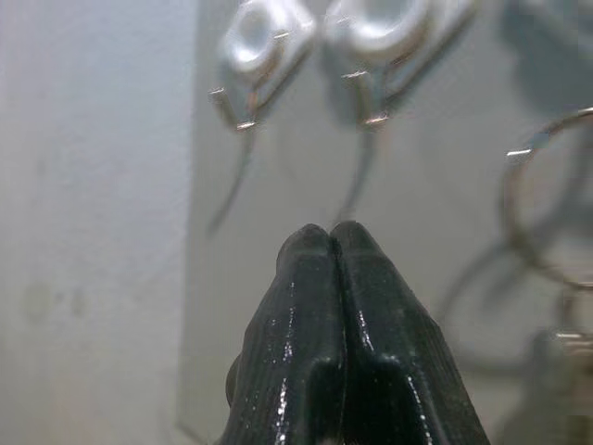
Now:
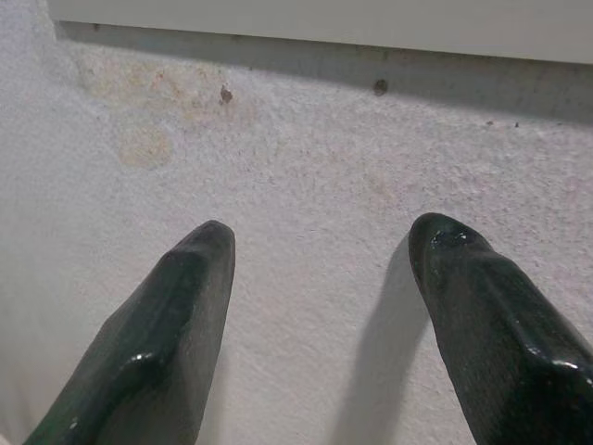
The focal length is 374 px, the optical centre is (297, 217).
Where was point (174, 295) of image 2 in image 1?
on the gripper
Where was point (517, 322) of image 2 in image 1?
on the gripper
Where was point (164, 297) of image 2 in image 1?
on the gripper
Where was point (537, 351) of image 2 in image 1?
on the gripper
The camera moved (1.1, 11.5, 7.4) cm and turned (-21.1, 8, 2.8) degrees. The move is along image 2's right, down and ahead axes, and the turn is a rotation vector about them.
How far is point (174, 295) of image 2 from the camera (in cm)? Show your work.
In image 1: it moves with the camera, so can't triangulate
Depth by eye ≈ 6.4 cm
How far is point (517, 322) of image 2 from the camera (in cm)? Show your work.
In image 1: it moves with the camera, so can't triangulate
Depth by eye ≈ 6.1 cm
